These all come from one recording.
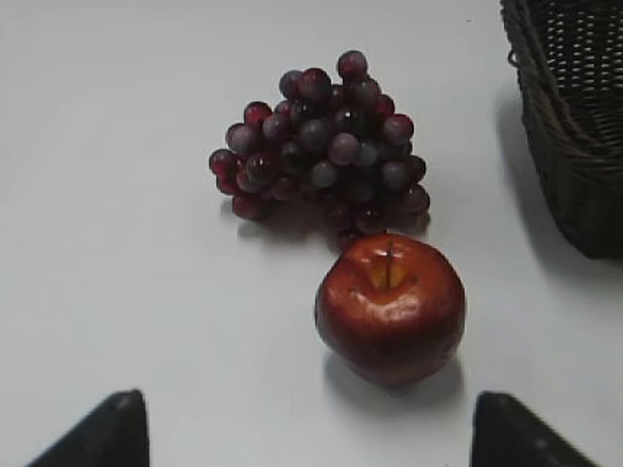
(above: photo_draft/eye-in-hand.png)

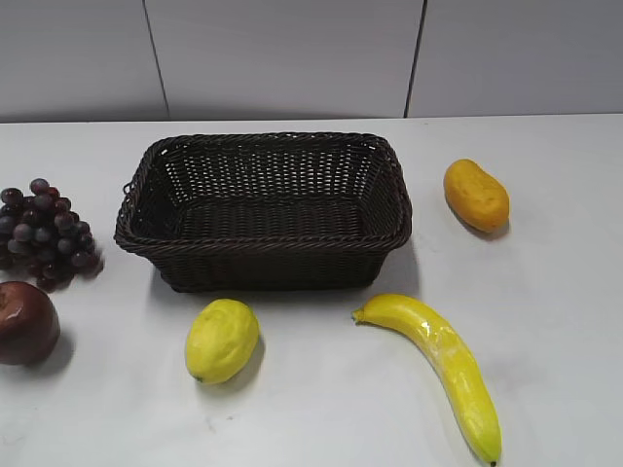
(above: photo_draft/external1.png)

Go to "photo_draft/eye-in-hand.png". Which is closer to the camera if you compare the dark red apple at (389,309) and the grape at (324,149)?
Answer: I'd say the dark red apple.
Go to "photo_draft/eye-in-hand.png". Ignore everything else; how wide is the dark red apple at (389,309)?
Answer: Somewhere near 74 mm.
